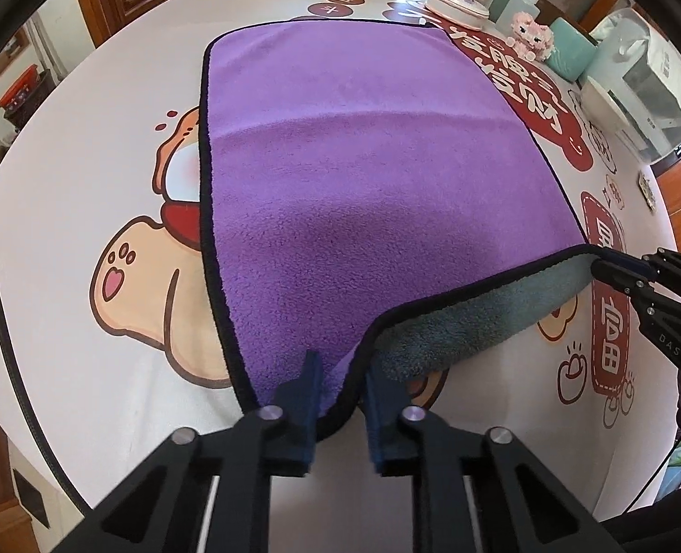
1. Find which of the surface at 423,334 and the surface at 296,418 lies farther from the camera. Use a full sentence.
Out of the surface at 423,334 and the surface at 296,418, the one further from the camera is the surface at 423,334.
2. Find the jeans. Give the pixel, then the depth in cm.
I can't see the jeans here.
